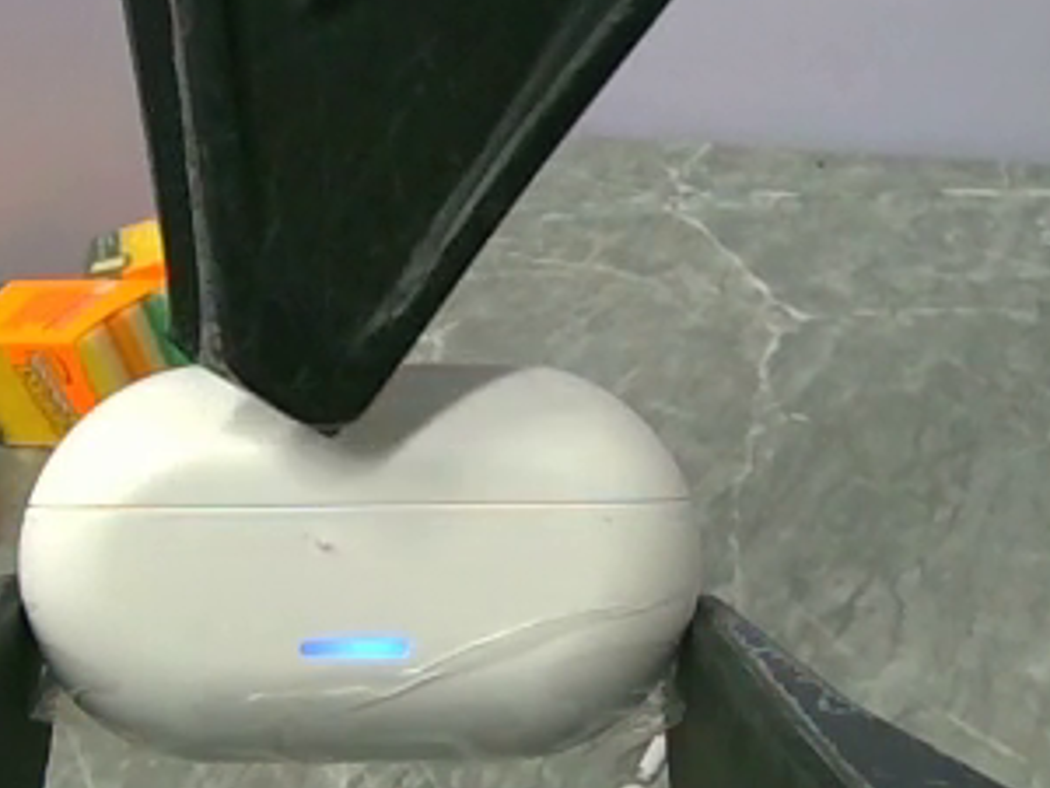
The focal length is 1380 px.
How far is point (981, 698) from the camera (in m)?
0.453
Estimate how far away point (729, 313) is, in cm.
70.3
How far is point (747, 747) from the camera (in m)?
0.110
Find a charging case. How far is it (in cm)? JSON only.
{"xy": [467, 572], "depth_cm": 12.6}
